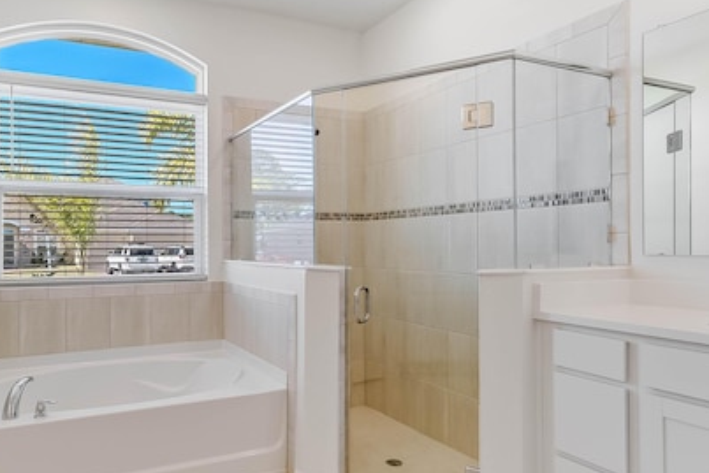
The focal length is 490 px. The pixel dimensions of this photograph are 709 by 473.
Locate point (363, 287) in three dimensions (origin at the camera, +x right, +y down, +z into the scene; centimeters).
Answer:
(3, 27, 254)

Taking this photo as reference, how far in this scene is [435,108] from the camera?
271 cm

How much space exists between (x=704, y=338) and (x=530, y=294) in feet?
1.78

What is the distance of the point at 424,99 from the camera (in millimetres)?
2707

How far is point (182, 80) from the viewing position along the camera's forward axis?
10.5 ft

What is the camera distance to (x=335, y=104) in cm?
269

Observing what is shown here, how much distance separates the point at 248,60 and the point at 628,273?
2555mm

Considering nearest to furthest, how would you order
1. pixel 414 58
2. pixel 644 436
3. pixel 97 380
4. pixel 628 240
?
pixel 644 436 → pixel 628 240 → pixel 97 380 → pixel 414 58

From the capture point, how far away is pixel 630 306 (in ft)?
6.85

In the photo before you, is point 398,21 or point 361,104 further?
point 398,21

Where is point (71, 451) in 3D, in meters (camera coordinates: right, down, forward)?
(-1.18, 0.90, 1.85)

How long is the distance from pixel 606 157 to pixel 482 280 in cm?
83

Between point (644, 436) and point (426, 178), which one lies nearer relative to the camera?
point (644, 436)

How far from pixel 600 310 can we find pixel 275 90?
8.06ft

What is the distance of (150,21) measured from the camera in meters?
3.03

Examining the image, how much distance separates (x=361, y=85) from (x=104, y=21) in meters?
1.68

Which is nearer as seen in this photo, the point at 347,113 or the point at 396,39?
the point at 347,113

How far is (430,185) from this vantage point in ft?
9.11

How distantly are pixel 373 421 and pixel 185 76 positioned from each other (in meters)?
2.48

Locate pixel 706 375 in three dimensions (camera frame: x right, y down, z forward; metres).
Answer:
(0.94, 0.38, 1.47)

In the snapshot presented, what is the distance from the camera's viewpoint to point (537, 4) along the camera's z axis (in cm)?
264

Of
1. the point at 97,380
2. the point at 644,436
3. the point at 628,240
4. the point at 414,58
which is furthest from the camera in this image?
the point at 414,58

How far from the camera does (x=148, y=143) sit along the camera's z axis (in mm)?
3037
